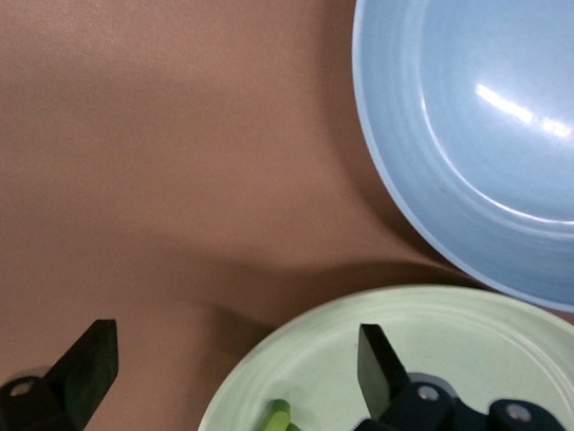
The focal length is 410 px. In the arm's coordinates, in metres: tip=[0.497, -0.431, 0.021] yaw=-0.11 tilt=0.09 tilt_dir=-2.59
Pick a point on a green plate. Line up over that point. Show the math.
Green plate: at (473, 331)
Going straight down, the gripper lands at: (246, 312)
Offset right in the picture ≈ 0.100 m
Offset up in the picture ≈ -0.005 m
Picture right, in the arm's axes = (cos(yaw), sin(yaw)) = (cos(-0.11), sin(-0.11)) = (0.994, -0.110)
Picture up, in the arm's axes = (-sin(yaw), cos(yaw)) = (0.110, 0.994)
Move = offset right × picture right + offset up × picture up = 0.100 × (0.994, -0.110) + (-0.005) × (0.110, 0.994) = (0.099, -0.016) m
New position = tip + move = (0.497, -0.431) + (0.099, -0.016) = (0.596, -0.447) m
Length of the move = √(0.099² + (-0.016)²) = 0.100 m
Lined up before moving (within 0.02 m)? 0.100 ≥ 0.02, so no
